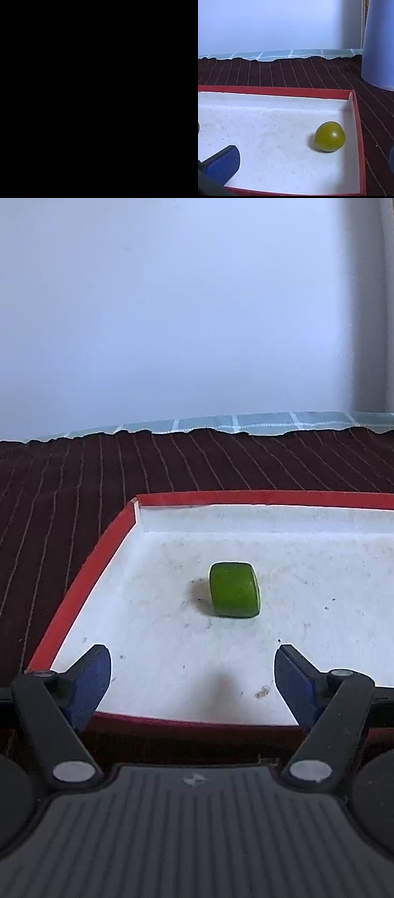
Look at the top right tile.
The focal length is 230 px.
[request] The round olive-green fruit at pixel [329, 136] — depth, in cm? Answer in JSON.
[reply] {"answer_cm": 24.4}
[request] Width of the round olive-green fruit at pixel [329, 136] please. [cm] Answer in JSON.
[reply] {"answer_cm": 3.5}
